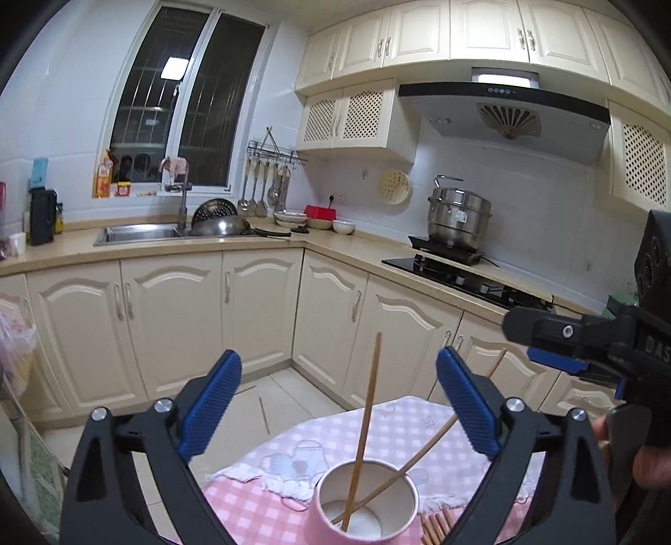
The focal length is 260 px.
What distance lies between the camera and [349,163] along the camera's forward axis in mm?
1722

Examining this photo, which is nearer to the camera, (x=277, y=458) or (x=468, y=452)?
(x=277, y=458)

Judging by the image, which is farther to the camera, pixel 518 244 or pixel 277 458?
pixel 518 244

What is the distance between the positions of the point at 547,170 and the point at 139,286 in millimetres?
1862

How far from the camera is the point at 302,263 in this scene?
4.253 ft

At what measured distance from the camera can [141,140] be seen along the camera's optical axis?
38.30 inches

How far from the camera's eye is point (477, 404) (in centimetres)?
7.2

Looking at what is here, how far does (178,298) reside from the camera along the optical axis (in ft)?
2.869

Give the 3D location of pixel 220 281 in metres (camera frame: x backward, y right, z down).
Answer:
(-0.993, -0.487, 0.002)

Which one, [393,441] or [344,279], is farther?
[344,279]

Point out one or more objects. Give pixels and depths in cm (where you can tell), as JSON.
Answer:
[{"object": "sink", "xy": [139, 233]}, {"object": "pink cup", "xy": [390, 525]}, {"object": "steel pot", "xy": [459, 219], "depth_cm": 94.1}, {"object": "pink checked tablecloth", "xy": [268, 511]}, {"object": "tiled floor", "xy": [293, 402], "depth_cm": 123.3}]

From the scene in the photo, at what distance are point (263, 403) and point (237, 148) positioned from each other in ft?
4.957

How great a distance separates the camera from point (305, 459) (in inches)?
10.50

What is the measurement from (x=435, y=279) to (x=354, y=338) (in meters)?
0.441

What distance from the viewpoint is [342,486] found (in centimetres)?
17.4

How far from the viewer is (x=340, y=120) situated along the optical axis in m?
1.347

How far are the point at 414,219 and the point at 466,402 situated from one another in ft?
4.908

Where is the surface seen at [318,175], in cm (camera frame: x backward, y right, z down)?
(-186.1, -15.0, -80.8)
